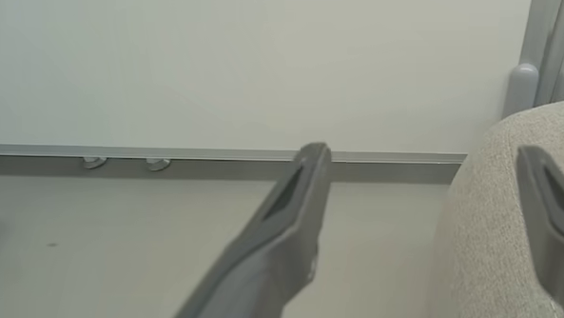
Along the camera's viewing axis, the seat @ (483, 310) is 0.250 m out.
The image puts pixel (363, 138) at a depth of 0.687 m.
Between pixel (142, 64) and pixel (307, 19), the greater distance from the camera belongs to pixel (142, 64).
